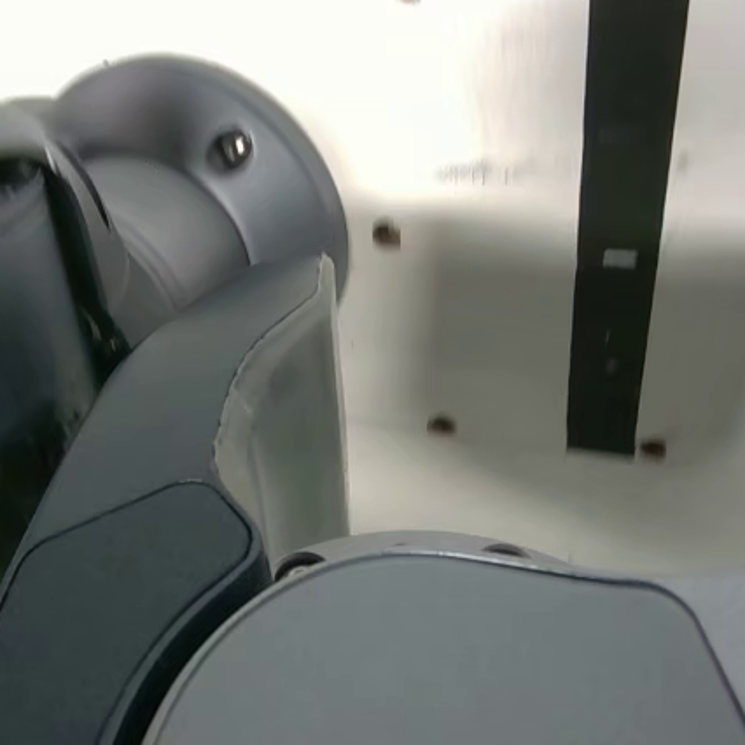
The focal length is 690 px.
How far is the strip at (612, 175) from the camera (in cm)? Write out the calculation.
Physical size ≈ 2.0 cm
Endpoints: (581, 171), (666, 182)
Size in the image = √((666 - 581)² + (182 - 171)²) = 86 px
Distance = focal length · physical size / size in the image = 690 · 2.0 / 86 = 16.0 cm
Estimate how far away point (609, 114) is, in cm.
16.1
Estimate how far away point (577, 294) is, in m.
0.19
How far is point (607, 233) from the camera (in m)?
0.18
